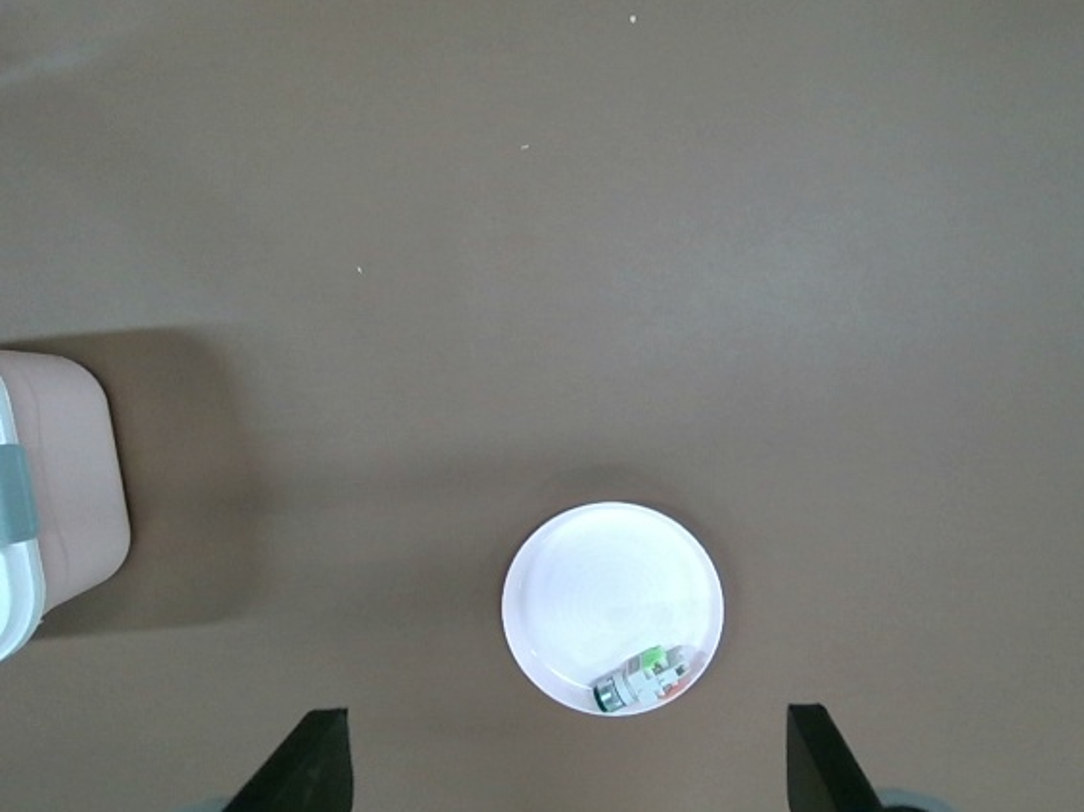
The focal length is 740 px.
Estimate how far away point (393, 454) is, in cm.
62.2
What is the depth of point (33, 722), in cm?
66.3
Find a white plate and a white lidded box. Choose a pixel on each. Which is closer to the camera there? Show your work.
White plate: at (592, 592), depth ≈ 62.6 cm
White lidded box: at (41, 508), depth ≈ 50.8 cm
Comparison: 50.8 < 62.6
Closer to the camera: white lidded box
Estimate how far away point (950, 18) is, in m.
0.565
